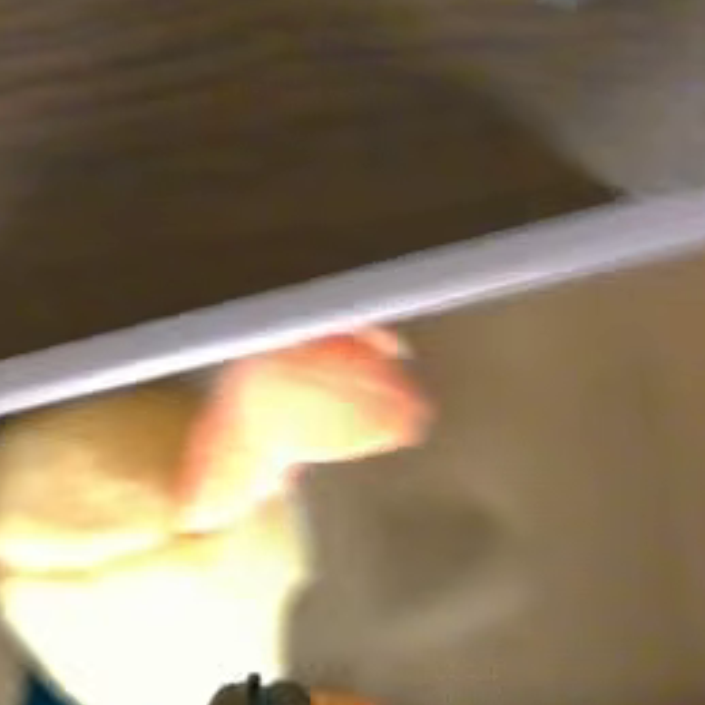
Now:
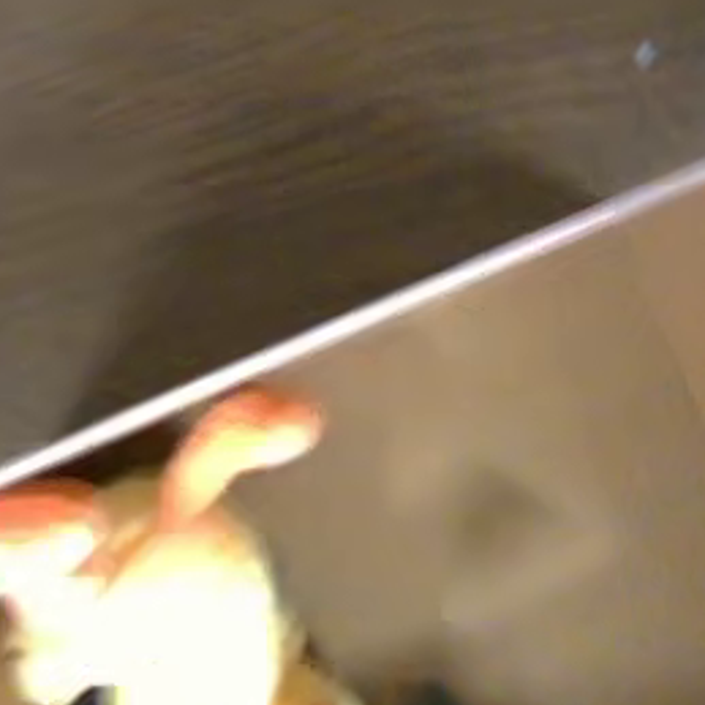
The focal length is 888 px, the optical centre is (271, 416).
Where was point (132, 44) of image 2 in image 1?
out of view
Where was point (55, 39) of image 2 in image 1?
out of view
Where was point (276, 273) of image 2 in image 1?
[114, 220]
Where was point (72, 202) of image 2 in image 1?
out of view
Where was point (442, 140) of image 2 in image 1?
[323, 75]
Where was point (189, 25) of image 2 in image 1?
out of view
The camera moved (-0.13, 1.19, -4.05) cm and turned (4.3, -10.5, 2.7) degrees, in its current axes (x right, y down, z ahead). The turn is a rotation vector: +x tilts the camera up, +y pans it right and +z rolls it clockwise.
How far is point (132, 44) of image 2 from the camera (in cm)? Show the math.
Match in image 1: out of view, so can't triangulate
Depth by eye ~ 25.6 cm
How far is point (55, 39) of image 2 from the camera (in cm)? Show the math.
Match in image 1: out of view, so can't triangulate
Depth by eye ~ 26.0 cm
